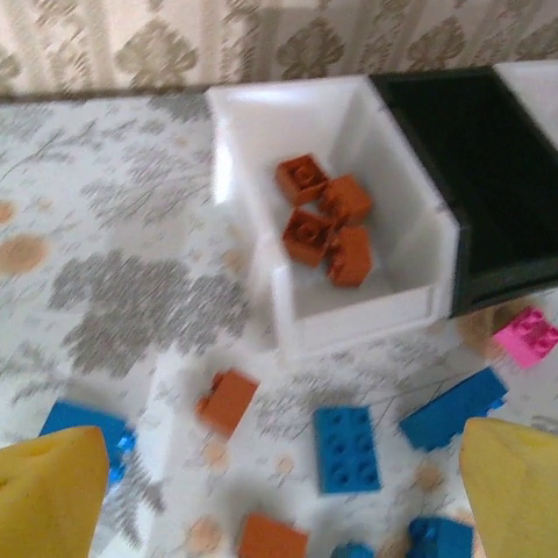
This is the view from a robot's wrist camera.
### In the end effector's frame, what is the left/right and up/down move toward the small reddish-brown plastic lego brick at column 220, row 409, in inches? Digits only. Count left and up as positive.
[1.3, -3.9]

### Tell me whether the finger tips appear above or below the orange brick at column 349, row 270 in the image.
below

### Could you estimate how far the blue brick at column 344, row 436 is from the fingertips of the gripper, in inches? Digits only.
7.2

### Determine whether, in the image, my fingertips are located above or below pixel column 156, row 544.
above

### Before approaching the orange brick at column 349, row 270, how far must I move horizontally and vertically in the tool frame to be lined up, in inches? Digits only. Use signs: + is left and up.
[-1.9, -2.3]

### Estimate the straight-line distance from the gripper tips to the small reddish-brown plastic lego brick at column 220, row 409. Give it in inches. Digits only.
6.3

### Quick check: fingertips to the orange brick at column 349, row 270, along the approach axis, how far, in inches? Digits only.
8.4

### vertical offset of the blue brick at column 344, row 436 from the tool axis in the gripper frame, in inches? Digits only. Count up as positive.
-4.9

